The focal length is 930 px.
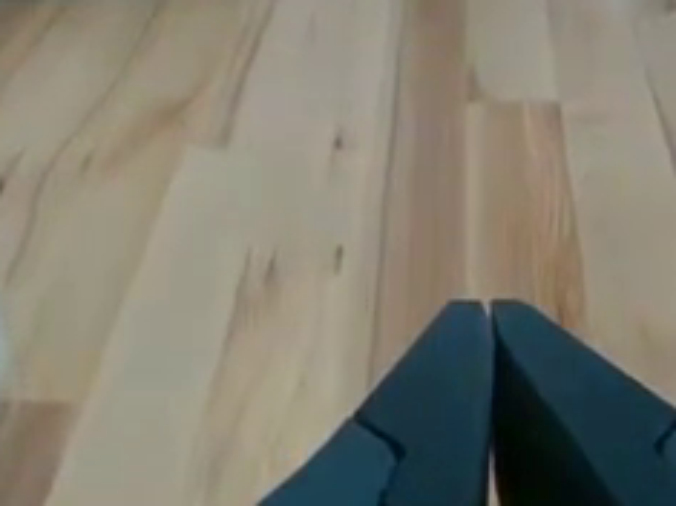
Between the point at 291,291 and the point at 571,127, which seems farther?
the point at 571,127

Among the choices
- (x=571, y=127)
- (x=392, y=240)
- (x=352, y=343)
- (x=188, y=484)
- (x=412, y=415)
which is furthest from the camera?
(x=571, y=127)

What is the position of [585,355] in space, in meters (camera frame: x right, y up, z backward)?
(0.024, -0.010, -0.089)

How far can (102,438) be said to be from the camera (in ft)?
1.074

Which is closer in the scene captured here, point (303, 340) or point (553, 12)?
point (303, 340)

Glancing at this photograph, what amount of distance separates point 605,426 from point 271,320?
287 millimetres

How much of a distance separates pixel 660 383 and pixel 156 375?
17.7cm

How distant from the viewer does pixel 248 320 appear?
35.8 cm

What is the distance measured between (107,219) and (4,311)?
60 mm

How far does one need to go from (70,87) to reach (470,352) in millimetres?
453

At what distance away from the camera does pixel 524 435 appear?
8.4 centimetres

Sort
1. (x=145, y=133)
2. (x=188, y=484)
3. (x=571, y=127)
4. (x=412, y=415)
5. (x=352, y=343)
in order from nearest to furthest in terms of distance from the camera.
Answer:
1. (x=412, y=415)
2. (x=188, y=484)
3. (x=352, y=343)
4. (x=571, y=127)
5. (x=145, y=133)

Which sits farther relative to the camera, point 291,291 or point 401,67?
point 401,67

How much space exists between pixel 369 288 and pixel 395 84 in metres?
0.143

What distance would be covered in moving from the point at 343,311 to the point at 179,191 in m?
0.112

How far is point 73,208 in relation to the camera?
1.394ft

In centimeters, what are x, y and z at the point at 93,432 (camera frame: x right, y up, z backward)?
(-8.3, -6.1, -32.9)

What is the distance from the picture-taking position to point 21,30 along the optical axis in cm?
56.1

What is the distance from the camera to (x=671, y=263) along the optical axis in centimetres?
34.9

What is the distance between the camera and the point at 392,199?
39.9 cm

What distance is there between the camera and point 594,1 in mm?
503

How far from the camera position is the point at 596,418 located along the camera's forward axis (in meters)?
0.075

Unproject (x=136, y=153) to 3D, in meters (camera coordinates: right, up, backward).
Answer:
(-0.095, 0.048, -0.450)
